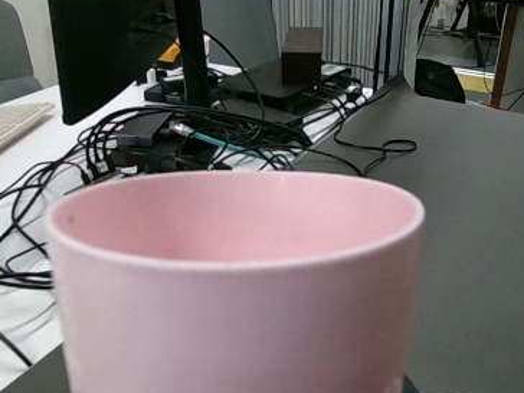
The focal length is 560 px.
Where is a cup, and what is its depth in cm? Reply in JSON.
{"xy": [235, 305], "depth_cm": 7.9}
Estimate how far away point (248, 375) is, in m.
0.08
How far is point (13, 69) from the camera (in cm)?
179.2
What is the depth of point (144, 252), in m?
0.13
